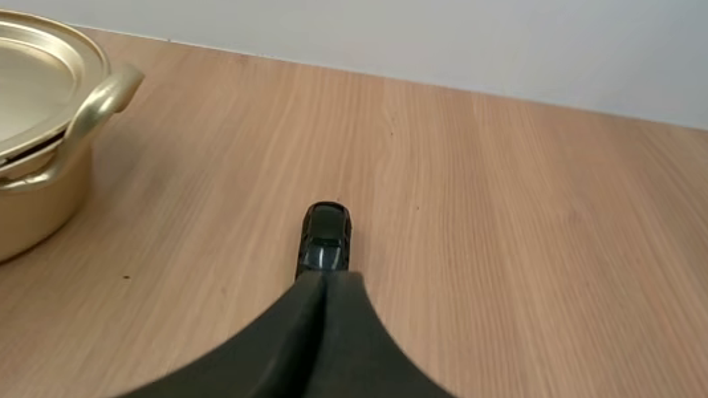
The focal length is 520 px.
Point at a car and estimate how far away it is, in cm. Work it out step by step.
Position in the image: (325, 235)
Edge pixels: (301, 238), (350, 242)
Size in the image = sqrt((350 - 301)^2 + (242 - 238)^2) = 49 px
Actual size ≈ 2.6 cm
Depth = focal length * actual size / size in the image = 520 * 2.6 / 49 = 27.6 cm
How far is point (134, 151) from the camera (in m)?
0.34
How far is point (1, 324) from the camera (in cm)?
22.7
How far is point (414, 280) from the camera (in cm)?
28.8
